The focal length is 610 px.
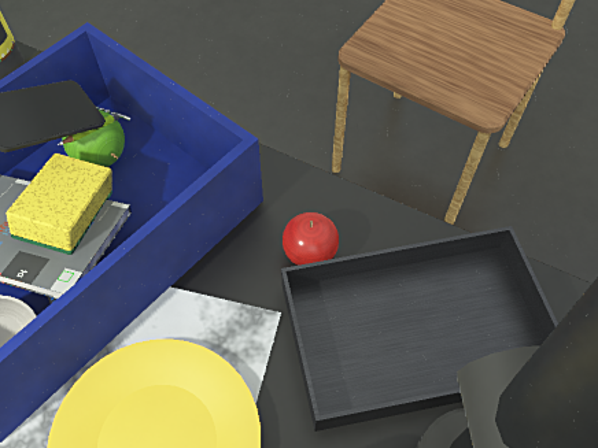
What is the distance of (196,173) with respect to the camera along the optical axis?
2.584ft

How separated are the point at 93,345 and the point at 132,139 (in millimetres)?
304

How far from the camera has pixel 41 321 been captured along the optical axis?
54.9 cm

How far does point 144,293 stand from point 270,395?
177 mm

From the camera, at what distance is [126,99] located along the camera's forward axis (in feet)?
2.701

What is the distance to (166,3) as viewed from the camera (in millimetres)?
2338

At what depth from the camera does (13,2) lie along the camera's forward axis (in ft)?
7.706

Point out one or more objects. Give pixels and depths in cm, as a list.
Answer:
- book (2, 255): 64.0 cm
- sponge (61, 203): 64.0 cm

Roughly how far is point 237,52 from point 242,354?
1.717 m

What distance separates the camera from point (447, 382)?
2.115 ft

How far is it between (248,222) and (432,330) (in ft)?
0.830

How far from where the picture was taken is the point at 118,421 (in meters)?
0.615

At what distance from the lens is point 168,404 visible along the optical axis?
2.050ft

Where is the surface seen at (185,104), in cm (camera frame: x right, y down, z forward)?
(-13.3, -14.0, 70.7)

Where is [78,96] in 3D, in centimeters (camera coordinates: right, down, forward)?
(-26.4, -15.3, 71.7)
